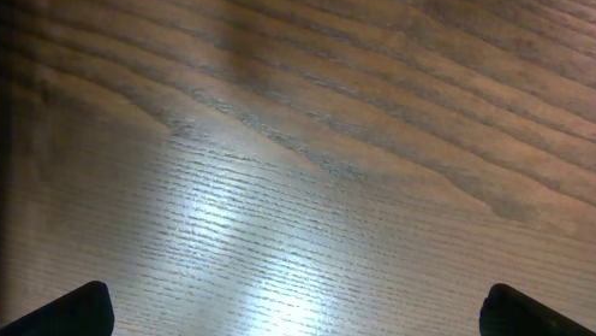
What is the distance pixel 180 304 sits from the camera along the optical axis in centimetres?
20.9

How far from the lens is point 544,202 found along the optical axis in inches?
7.57

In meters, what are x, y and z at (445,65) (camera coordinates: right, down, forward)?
(0.065, -0.045, 0.173)

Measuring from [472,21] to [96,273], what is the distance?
0.721 feet

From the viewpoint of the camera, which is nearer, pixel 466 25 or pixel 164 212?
pixel 466 25

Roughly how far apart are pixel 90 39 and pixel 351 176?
0.435 ft

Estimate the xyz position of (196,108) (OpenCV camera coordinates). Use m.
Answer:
(-0.046, -0.027, 0.178)

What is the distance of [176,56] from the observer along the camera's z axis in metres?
0.17

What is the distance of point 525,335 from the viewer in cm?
7.9

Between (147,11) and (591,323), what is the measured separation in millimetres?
276

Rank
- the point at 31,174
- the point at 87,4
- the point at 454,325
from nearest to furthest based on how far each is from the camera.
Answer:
the point at 87,4 → the point at 31,174 → the point at 454,325

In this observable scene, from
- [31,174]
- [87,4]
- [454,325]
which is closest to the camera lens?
[87,4]

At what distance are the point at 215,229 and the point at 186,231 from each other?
0.58 inches

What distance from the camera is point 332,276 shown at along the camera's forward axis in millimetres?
204

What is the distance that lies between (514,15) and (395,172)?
0.277ft

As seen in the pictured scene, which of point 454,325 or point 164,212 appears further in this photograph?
point 454,325

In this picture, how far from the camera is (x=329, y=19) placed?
0.17 meters

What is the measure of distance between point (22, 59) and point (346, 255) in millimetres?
177

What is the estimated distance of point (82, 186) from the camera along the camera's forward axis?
7.44 inches

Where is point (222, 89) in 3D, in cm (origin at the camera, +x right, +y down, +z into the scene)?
(-3.4, -3.5, 17.6)

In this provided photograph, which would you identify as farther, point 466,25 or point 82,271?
point 82,271

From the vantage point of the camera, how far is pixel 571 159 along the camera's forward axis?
186 mm

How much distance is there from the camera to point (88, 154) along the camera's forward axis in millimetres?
184
